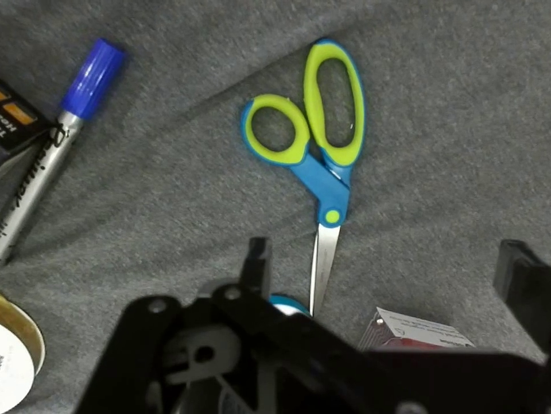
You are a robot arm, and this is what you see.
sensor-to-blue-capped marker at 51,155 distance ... 25.9 centimetres
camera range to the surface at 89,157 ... 27.4 centimetres
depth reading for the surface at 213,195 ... 29.3 centimetres
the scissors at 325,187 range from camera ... 28.8 centimetres
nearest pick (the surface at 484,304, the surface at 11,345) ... the surface at 11,345
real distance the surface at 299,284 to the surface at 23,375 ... 20.4 centimetres
